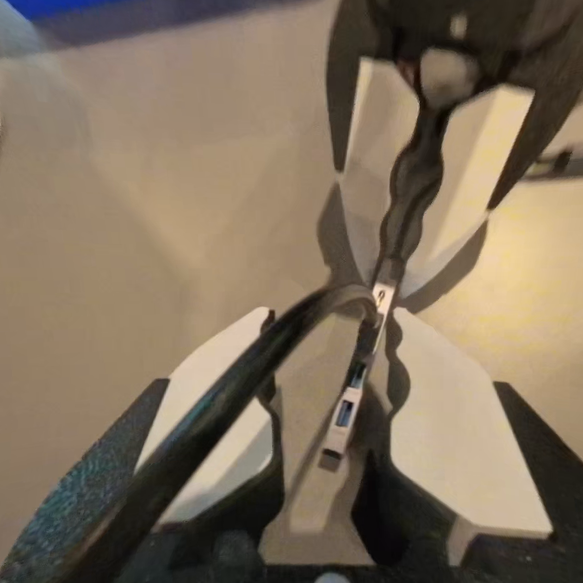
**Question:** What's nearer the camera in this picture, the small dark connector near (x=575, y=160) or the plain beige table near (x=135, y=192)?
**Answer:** the small dark connector

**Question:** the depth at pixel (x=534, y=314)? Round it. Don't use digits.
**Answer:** seven inches

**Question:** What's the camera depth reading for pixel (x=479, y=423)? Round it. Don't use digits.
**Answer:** three inches

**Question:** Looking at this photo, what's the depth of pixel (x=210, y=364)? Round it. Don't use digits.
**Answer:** four inches

